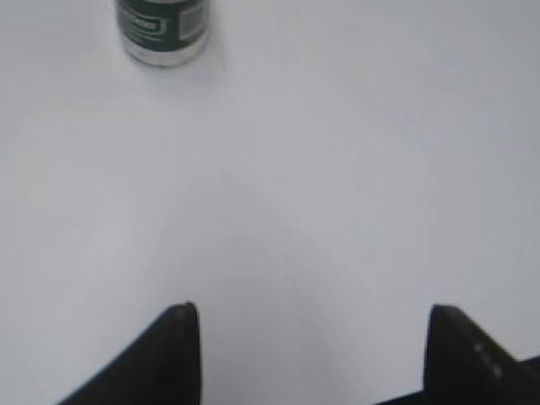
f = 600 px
I'm wondering how far the spot at pixel <460, 282> is from the spot at pixel <24, 352>. Answer in centimeters. Return JSON.

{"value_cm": 26.7}

the depth at the spot at pixel <24, 352> (centimeters)? Return JSON.

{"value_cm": 34.1}

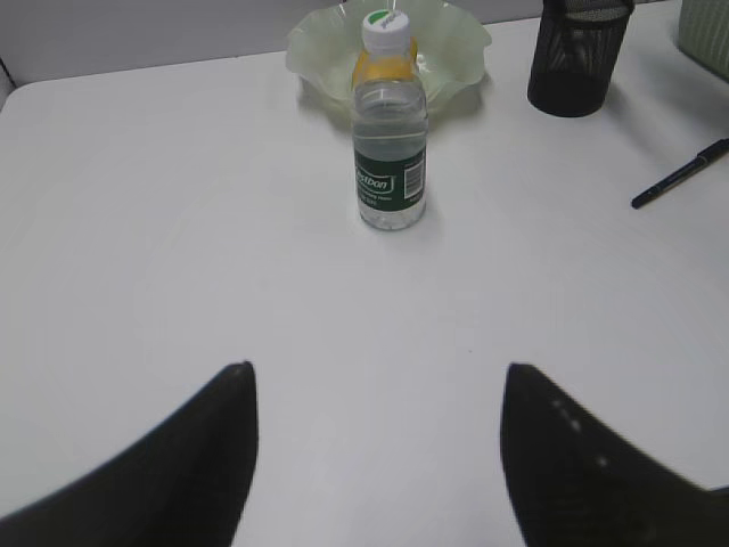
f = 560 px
I'm wondering how far the spot at pixel <54, 194> is from the spot at pixel <171, 504>. Answer in centimeters. Return JSON.

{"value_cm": 53.4}

the depth at the spot at pixel <54, 194> (centimeters)? Return JSON.

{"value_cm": 53.0}

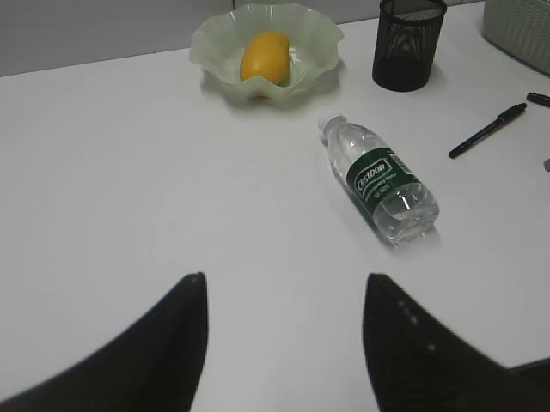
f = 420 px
I'm wondering how far the spot at pixel <294, 148> is from the spot at pixel <532, 40>. Answer in centimeters. Return JSON.

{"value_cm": 36.1}

the depth at the spot at pixel <532, 40> (centimeters)? Return JSON.

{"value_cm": 57.3}

